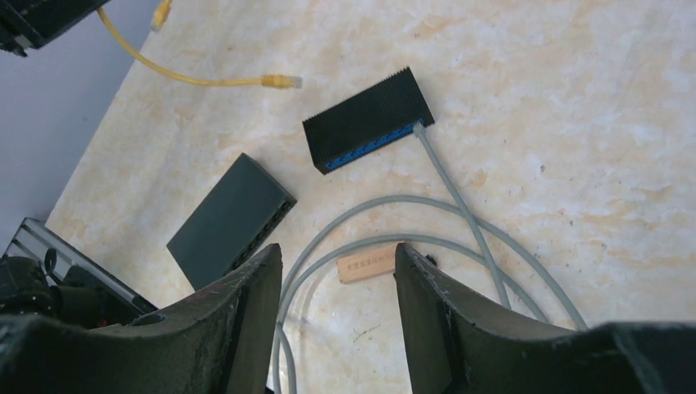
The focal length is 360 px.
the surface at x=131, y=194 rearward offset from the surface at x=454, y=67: 0.154 m
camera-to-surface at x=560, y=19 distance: 0.369 m
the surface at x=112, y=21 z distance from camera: 0.674 m
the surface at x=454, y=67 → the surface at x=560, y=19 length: 0.115 m
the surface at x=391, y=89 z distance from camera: 0.392 m
